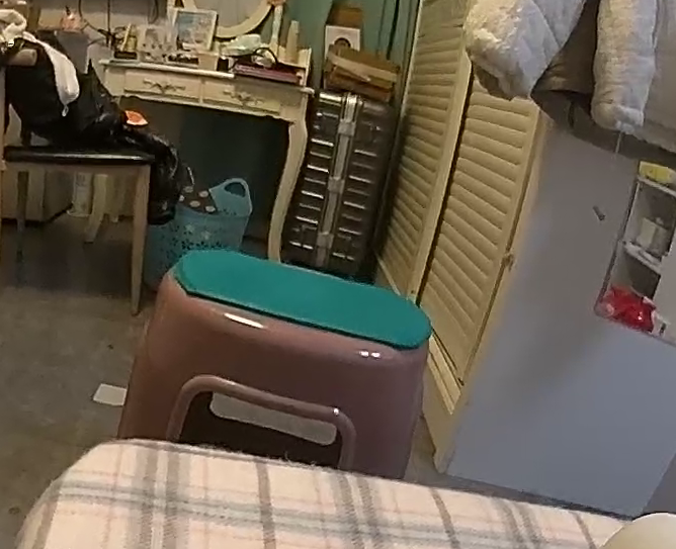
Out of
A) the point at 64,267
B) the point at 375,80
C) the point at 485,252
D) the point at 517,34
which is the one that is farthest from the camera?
the point at 375,80

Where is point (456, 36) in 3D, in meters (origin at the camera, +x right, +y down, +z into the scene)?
(0.425, -0.777, 1.913)

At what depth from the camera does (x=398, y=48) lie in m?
2.461

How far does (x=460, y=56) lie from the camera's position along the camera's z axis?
6.048 ft

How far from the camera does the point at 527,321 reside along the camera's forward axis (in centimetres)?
119.4

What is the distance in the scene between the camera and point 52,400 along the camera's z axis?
116.3 centimetres

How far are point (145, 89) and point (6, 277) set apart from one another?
2.695 ft

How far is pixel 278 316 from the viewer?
0.647 metres

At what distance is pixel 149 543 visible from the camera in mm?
234

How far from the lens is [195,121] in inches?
89.09

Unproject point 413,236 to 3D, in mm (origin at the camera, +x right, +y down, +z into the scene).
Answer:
(254, -134, 2083)

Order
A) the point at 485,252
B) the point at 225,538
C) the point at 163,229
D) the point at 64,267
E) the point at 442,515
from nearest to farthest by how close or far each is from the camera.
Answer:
the point at 225,538 < the point at 442,515 < the point at 485,252 < the point at 163,229 < the point at 64,267

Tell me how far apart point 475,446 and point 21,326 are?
1.138 meters

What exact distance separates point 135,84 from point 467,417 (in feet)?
5.123

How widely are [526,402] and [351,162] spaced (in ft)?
3.876

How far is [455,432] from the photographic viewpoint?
50.36 inches

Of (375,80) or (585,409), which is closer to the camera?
(585,409)

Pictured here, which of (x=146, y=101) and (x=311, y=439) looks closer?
(x=311, y=439)

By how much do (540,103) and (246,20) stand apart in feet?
5.345

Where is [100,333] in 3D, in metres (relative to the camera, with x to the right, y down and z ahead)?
(-0.605, 0.142, 1.511)

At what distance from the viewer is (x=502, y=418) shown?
49.77 inches

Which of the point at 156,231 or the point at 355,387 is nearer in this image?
the point at 355,387

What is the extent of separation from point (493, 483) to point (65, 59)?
4.850 feet
